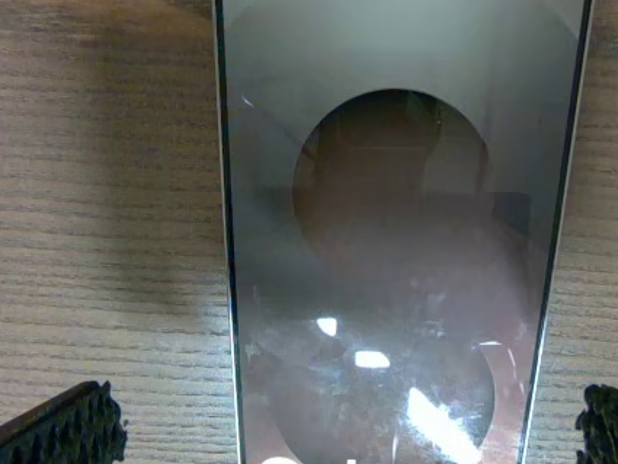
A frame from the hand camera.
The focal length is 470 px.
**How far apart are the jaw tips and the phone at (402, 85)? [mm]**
69

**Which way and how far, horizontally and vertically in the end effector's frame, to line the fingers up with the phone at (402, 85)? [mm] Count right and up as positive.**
10, 59

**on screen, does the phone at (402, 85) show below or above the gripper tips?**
above

